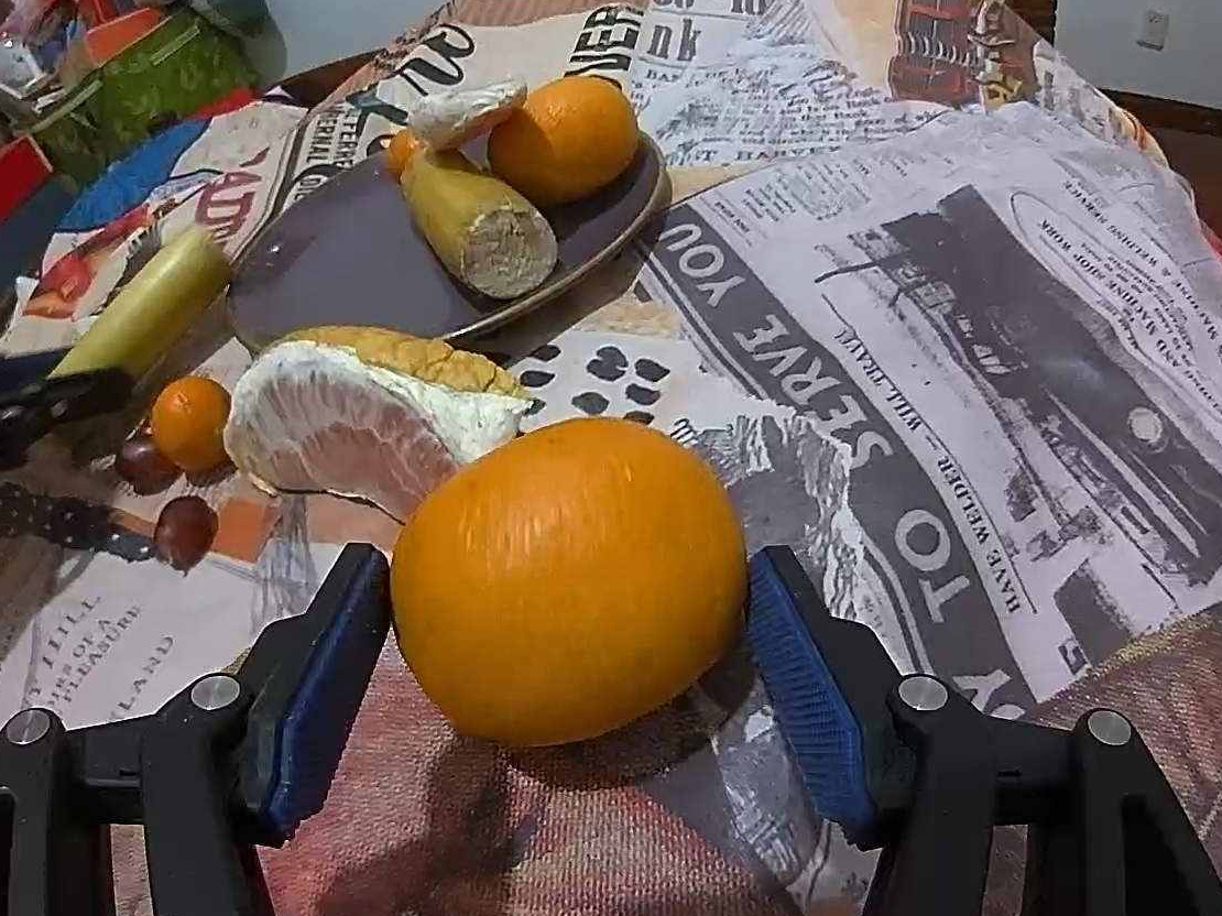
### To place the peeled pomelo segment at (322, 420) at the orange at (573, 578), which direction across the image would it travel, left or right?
right

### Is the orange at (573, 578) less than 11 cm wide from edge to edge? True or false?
true

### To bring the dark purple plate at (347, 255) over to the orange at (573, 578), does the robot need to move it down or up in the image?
down

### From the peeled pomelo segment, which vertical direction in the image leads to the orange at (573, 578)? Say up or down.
down

